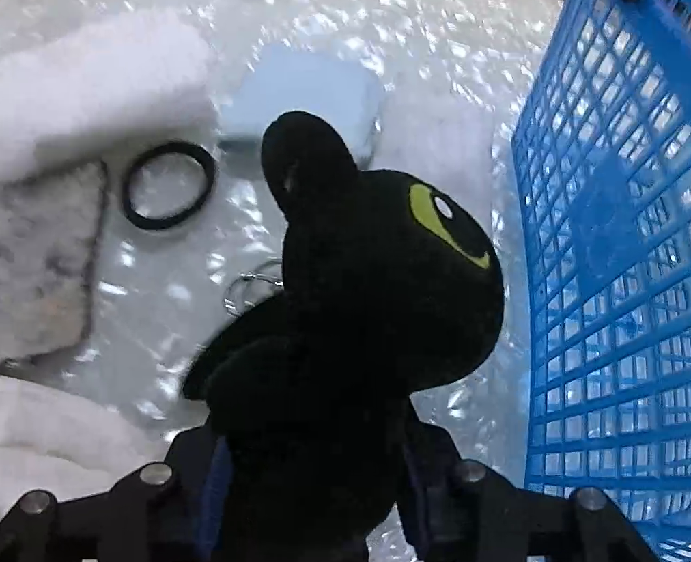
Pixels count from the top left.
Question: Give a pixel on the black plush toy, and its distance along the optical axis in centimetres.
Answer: column 363, row 313, 8.3 cm

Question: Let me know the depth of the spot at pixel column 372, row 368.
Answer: about 9.1 cm

